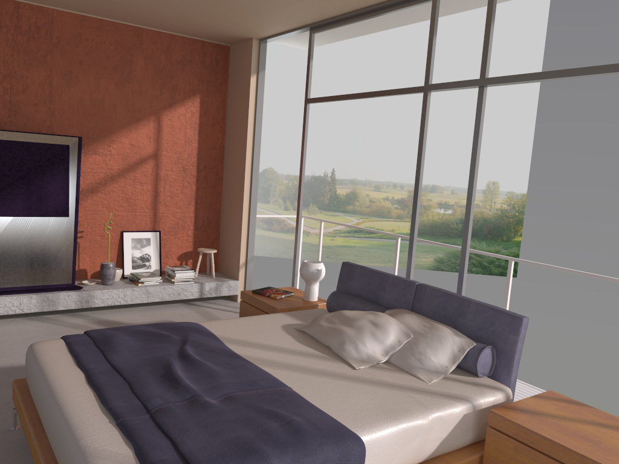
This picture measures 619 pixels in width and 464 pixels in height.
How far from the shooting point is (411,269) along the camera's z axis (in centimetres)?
438

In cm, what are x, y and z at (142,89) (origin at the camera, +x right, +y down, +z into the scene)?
(-192, -164, 616)

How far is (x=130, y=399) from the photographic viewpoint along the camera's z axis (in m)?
2.48

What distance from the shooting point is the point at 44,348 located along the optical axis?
10.1 feet

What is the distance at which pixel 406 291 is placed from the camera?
3.83m

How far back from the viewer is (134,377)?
8.84 feet

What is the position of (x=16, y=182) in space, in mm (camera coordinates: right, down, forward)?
(-2830, -476, 5180)

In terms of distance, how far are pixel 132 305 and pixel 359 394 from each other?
407cm

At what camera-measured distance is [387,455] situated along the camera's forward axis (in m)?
2.44

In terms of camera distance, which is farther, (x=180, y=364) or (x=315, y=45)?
(x=315, y=45)

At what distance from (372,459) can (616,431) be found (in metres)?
1.20

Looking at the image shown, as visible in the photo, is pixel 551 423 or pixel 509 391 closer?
pixel 551 423

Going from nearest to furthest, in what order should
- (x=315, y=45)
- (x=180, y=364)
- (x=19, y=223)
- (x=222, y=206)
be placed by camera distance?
(x=180, y=364) → (x=19, y=223) → (x=315, y=45) → (x=222, y=206)

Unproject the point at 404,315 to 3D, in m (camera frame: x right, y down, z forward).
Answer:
(0.63, 0.55, 3.53)

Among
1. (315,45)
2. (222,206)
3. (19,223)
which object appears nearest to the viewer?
(19,223)

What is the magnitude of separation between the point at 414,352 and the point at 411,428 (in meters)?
0.72

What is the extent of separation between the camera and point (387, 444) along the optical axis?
7.98 feet

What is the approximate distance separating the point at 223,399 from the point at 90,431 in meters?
0.59

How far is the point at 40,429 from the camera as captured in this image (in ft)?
8.81

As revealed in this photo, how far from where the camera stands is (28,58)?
17.9ft

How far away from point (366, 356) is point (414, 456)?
0.76 metres

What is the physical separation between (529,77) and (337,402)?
7.93 ft
